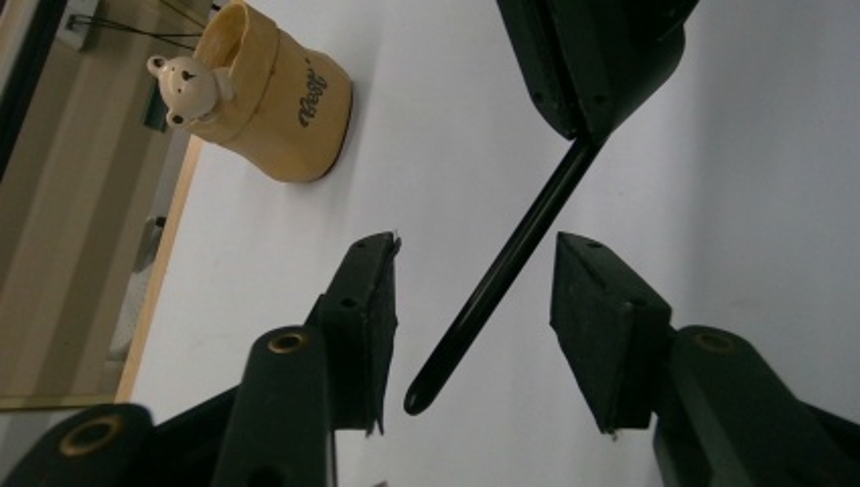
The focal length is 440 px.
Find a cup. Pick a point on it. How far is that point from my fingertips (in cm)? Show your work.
Where the fingertips would meet: at (468, 271), depth: about 11.4 cm
Cup: at (274, 96), depth: about 23.7 cm
Ahead = object depth - fingertip depth = 23.7 - 11.4 = 12.3 cm
Right of the fingertips: about -9.4 cm
Down from the fingertips: about -8.7 cm
Straight-line distance = sqrt(ahead^2 + right^2 + down^2) = sqrt(12.3^2 + (-9.4)^2 + (-8.7)^2) = 17.8 cm
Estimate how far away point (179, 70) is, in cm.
20.2
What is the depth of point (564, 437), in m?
0.15
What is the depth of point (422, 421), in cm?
19.3
